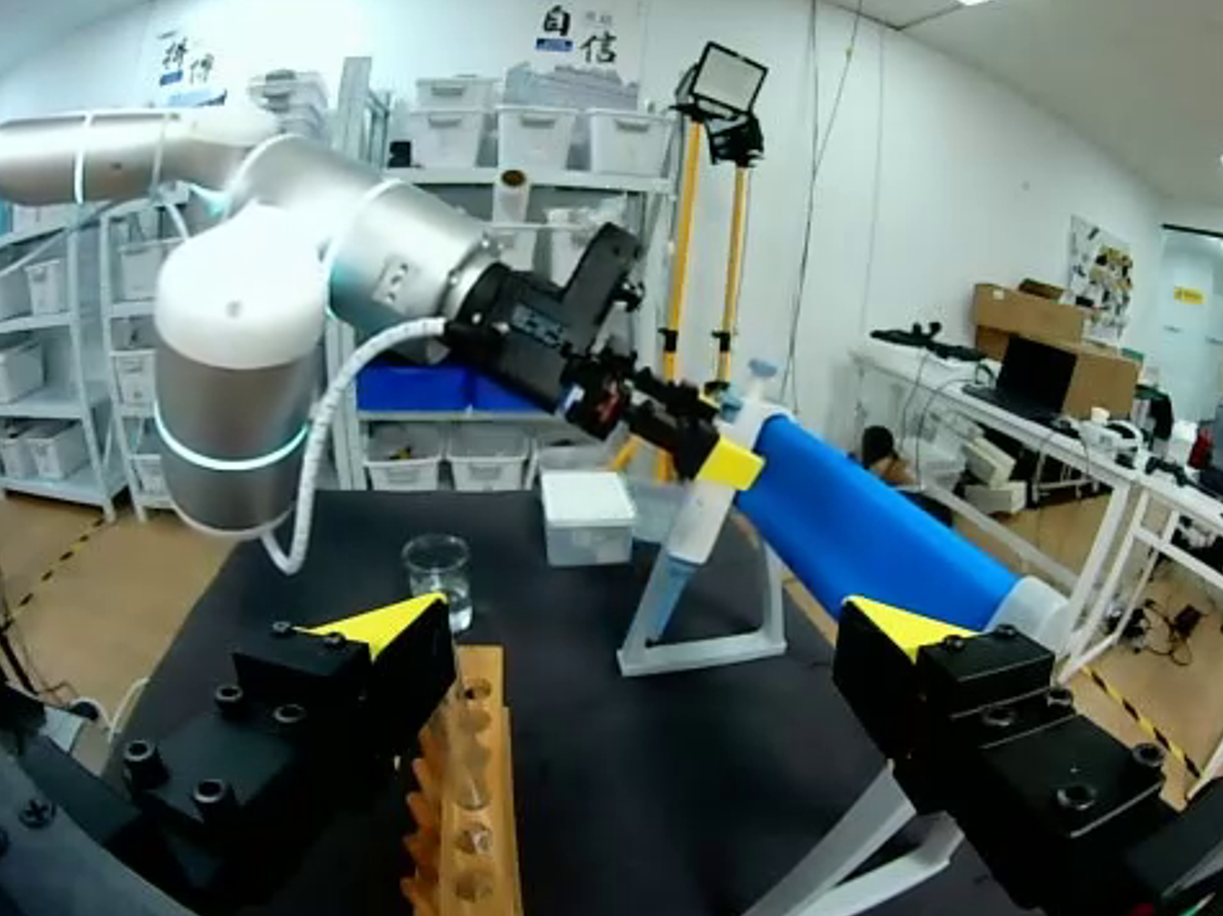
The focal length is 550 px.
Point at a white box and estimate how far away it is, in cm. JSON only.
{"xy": [589, 504], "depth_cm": 64.9}
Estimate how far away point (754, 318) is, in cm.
258.9
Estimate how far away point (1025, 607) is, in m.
0.15
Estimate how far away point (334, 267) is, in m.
0.27
